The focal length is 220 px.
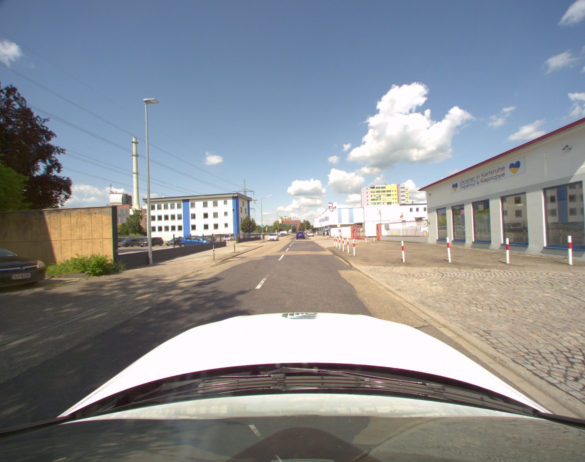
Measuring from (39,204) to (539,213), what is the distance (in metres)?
35.3

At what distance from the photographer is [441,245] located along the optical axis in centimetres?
1614

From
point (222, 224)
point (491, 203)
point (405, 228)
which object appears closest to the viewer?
point (491, 203)

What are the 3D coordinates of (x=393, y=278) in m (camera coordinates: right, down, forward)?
(3.16, 1.56, 7.13)

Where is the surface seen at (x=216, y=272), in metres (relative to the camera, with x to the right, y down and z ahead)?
(-3.51, 1.87, 9.60)

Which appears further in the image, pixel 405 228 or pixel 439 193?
pixel 405 228

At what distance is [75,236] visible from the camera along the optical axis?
31.5 ft

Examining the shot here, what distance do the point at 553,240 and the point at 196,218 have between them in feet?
207

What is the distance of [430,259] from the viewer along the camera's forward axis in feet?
32.2

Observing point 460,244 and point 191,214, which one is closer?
point 460,244

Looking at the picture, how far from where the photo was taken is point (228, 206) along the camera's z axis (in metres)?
58.6

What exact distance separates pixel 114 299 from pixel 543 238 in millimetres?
15219

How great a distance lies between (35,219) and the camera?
32.2 feet

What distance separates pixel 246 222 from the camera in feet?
163

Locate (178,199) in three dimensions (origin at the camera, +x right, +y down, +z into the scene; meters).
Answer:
(-32.21, -8.24, 59.55)

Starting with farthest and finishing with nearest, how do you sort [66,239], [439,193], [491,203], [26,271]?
[439,193], [491,203], [66,239], [26,271]

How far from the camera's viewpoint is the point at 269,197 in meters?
42.8

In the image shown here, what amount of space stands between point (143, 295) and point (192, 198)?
58.1 m

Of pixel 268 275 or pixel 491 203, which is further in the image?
pixel 491 203

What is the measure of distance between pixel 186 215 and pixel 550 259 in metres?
65.2

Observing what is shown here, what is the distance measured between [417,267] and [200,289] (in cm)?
783

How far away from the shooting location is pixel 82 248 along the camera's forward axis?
31.4 feet

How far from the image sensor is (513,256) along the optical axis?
31.0ft
